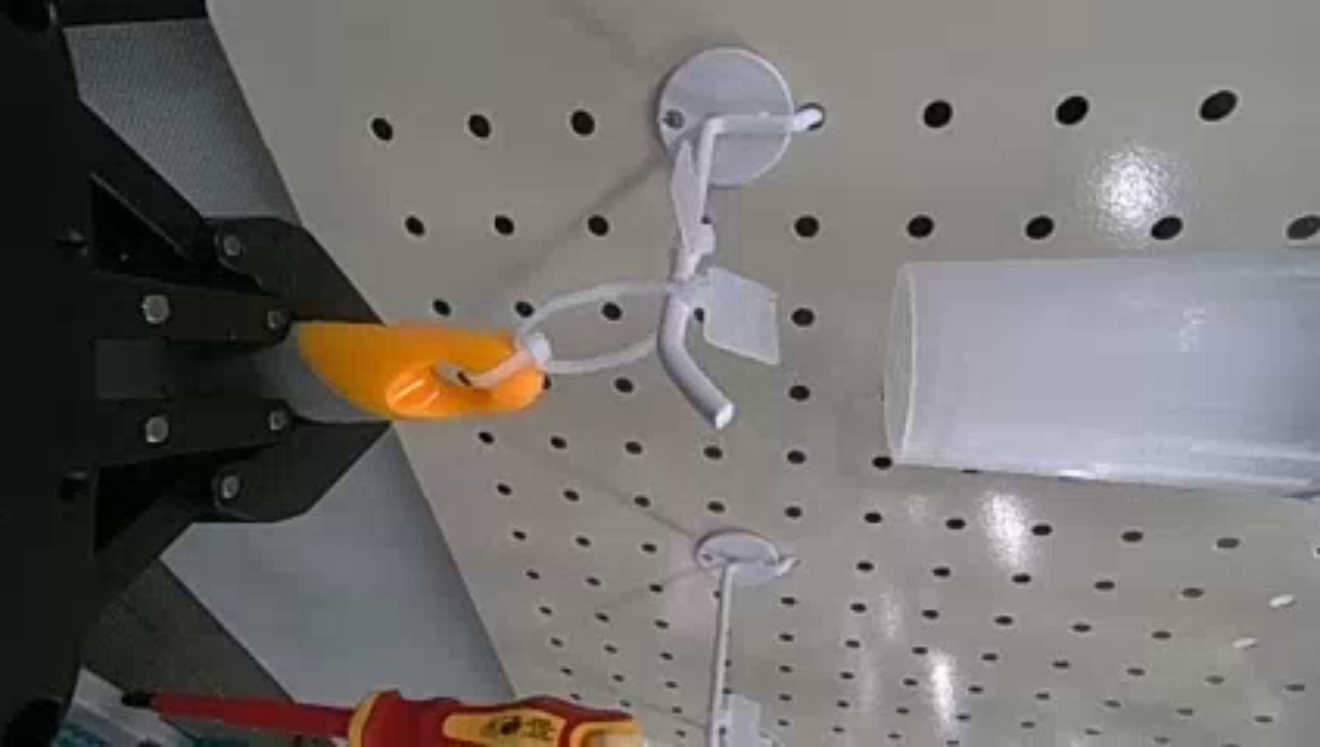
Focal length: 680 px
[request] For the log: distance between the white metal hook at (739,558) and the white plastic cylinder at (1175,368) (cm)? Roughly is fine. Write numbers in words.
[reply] twenty centimetres
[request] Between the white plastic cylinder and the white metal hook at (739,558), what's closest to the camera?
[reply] the white plastic cylinder
